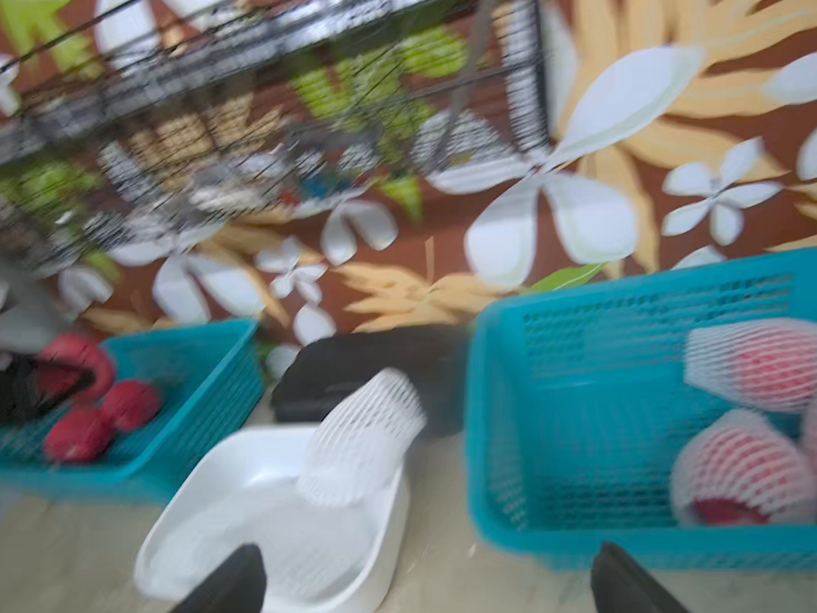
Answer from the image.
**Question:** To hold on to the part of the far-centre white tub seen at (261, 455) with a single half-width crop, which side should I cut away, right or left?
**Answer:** right

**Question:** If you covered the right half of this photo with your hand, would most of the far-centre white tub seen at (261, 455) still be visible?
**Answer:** yes

